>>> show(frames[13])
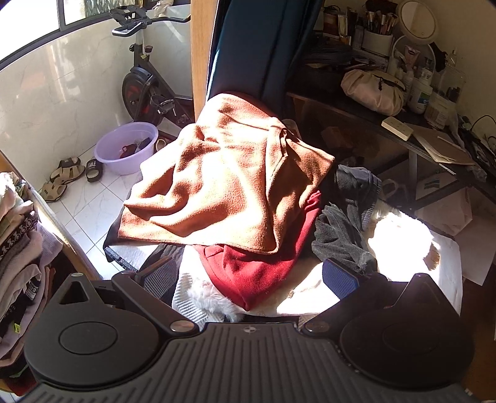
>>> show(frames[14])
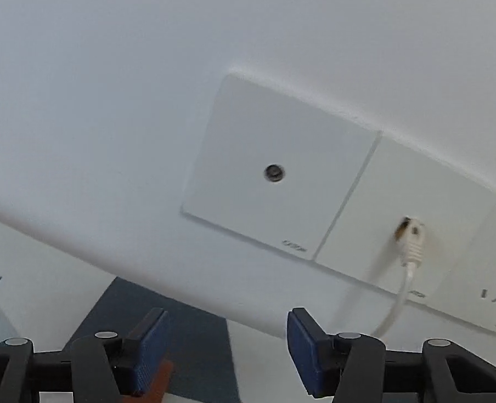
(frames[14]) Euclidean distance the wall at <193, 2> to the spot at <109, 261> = 17.9 centimeters
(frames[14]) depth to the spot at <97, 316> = 23.4 centimeters
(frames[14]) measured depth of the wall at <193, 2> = 19.3 centimeters
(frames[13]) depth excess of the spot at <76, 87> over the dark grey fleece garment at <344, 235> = 72.2 centimeters
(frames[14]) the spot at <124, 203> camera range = 25.2 centimeters
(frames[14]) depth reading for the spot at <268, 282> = 26.4 centimeters
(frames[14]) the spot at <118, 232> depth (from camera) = 26.2 centimeters
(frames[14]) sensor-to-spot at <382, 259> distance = 24.3 centimeters
